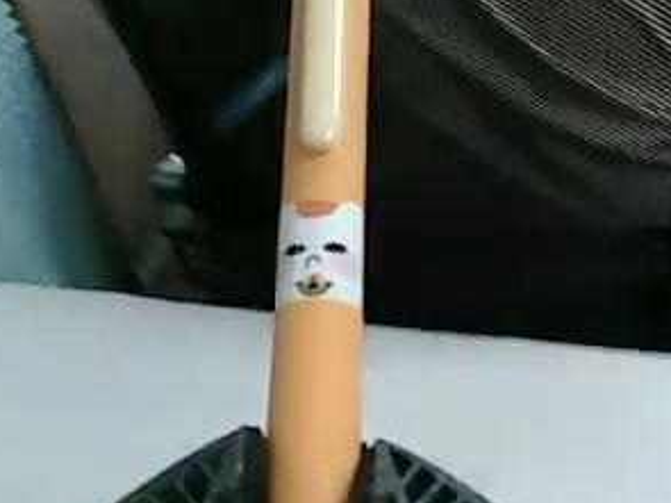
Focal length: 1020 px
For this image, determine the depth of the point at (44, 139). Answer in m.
The camera is 1.20 meters from the point at (44, 139).
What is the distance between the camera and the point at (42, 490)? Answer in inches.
21 inches.
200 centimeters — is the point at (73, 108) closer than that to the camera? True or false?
True
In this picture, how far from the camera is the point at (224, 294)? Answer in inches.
Its depth is about 34 inches.
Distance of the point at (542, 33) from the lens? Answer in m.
Approximately 0.62 meters.
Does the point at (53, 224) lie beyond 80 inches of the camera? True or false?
False
